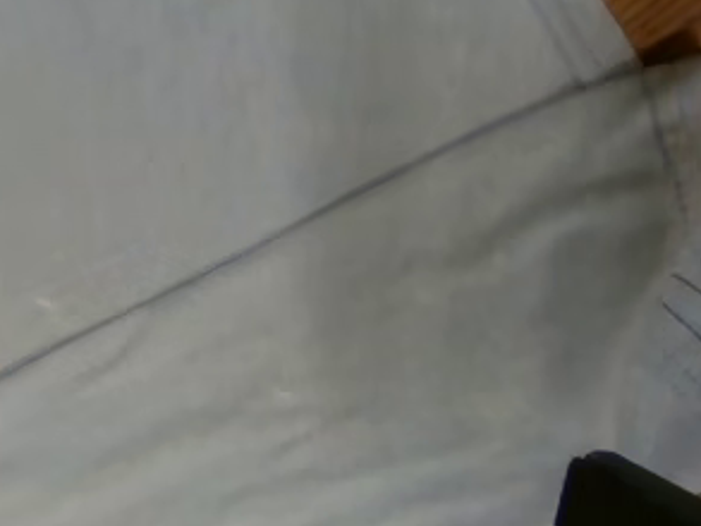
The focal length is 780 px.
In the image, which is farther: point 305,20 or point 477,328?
point 477,328

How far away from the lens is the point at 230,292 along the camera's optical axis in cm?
25.9

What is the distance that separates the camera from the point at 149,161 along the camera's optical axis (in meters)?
0.244

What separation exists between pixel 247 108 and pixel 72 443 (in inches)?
6.21

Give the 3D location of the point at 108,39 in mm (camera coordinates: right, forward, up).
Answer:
(-74, 228, 69)

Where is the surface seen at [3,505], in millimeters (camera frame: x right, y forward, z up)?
(-149, 320, -106)

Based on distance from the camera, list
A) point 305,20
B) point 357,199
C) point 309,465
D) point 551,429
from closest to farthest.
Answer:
point 305,20
point 357,199
point 551,429
point 309,465

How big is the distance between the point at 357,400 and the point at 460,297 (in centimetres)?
5.2

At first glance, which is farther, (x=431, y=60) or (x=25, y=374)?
(x=25, y=374)

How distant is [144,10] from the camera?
0.733 feet

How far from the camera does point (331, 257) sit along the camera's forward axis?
0.248 meters

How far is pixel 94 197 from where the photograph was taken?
0.252 metres

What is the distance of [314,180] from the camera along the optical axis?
0.239m

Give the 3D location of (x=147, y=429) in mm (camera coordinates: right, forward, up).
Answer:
(-77, 289, -63)

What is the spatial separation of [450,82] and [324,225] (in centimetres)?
5.7

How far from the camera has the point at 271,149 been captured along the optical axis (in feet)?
0.776

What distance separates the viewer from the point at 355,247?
9.67 inches

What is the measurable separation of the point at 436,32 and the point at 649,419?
0.432ft

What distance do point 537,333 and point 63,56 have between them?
0.556ft

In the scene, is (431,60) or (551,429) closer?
(431,60)

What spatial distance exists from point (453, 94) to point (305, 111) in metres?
0.042

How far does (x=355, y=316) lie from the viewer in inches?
10.07

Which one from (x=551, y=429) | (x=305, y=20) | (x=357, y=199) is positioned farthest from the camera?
(x=551, y=429)
